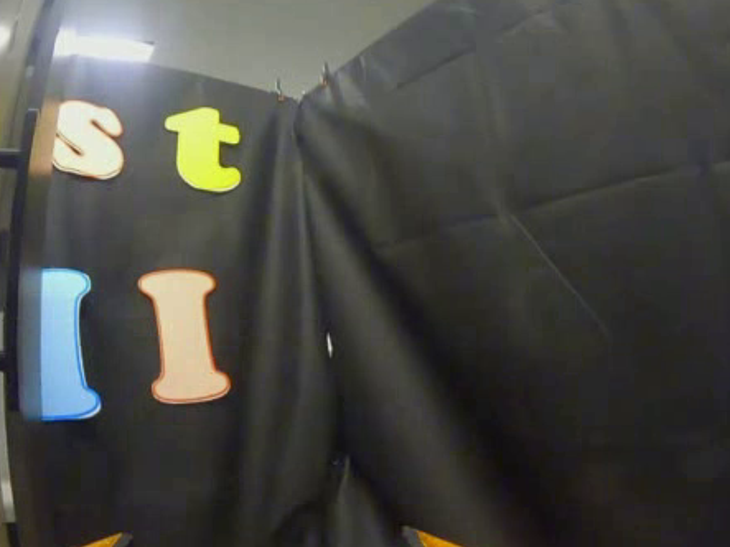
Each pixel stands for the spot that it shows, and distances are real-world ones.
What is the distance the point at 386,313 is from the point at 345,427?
1.001 feet

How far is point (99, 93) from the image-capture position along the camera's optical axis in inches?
40.47

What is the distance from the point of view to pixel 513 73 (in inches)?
32.41

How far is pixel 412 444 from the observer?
3.033 ft

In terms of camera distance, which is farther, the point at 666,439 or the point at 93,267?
the point at 93,267

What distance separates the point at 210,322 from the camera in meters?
1.035

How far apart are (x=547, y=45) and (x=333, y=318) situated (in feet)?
2.511

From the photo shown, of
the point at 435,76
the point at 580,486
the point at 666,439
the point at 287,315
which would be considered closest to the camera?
the point at 666,439

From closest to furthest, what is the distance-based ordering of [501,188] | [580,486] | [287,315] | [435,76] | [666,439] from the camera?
1. [666,439]
2. [580,486]
3. [501,188]
4. [435,76]
5. [287,315]

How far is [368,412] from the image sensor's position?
3.364 feet

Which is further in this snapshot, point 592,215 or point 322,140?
point 322,140

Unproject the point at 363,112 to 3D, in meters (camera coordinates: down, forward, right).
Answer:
(-0.413, 1.145, 0.008)

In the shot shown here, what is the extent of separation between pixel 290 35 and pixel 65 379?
4.755ft

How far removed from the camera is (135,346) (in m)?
0.912

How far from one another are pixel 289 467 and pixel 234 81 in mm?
1168

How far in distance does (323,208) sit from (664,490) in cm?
96.3

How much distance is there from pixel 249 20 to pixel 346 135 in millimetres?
847

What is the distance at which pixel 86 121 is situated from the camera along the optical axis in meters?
0.964

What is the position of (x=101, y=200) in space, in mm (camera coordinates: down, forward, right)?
(-177, 947, -519)

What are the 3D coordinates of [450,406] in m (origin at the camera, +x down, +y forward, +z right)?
(0.261, 0.897, 0.158)

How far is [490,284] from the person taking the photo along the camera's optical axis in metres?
0.836

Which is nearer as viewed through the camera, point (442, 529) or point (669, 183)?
point (669, 183)

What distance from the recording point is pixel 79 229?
0.897m
